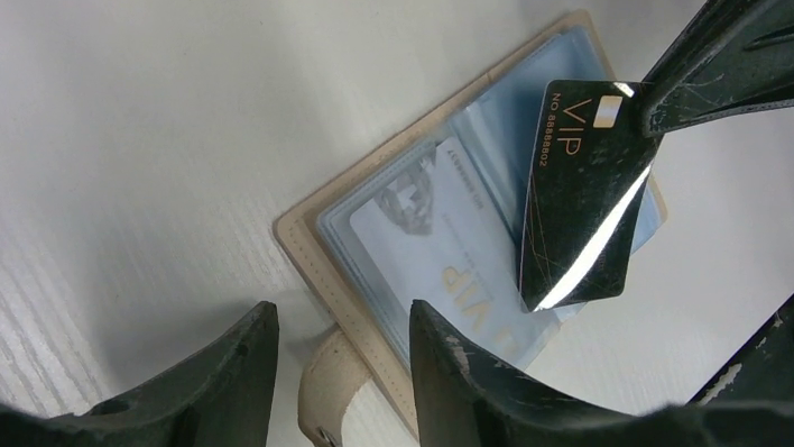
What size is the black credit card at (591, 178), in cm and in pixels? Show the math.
Actual size: about 8.1 cm
Edges: (573, 302), (606, 82)
Apparent size = sqrt((606 - 573)^2 + (302 - 82)^2) = 222 px
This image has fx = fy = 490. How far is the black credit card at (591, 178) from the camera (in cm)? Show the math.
Distance from the camera = focal length * actual size / apparent size = 490 * 8.1 / 222 = 17.9 cm
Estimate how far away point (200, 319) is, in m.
0.144
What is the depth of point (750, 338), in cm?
26.4
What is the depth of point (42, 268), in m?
0.128
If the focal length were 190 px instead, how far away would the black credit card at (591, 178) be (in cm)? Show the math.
Distance from the camera = focal length * actual size / apparent size = 190 * 8.1 / 222 = 6.9 cm
